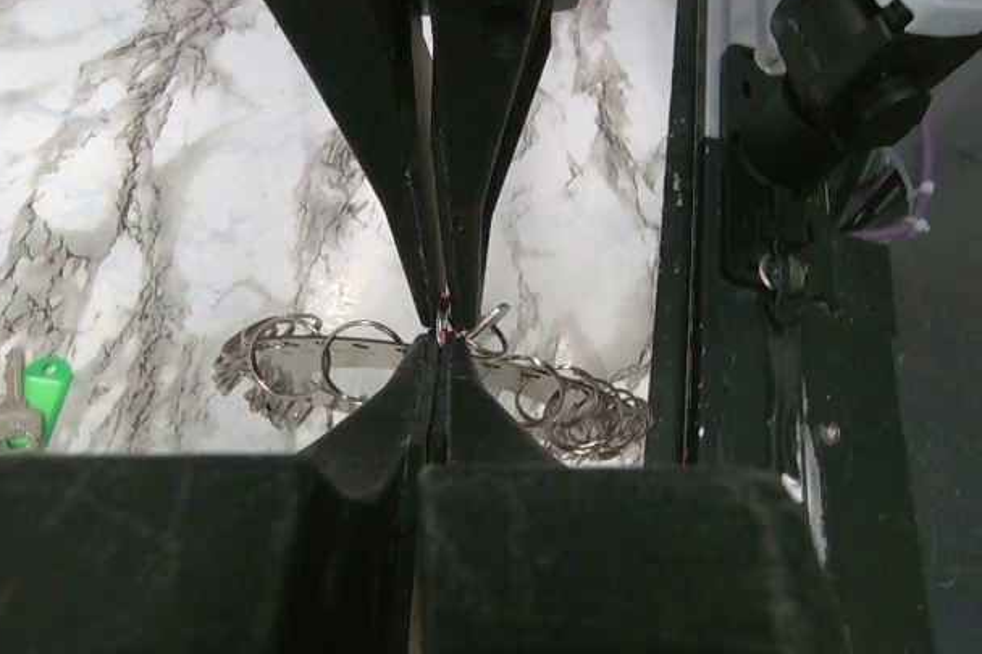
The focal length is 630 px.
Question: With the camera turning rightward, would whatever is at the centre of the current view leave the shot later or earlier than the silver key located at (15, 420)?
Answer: later

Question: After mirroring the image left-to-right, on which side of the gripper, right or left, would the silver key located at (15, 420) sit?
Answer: right

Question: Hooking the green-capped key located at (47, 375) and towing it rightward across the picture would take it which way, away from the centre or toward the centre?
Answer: toward the centre

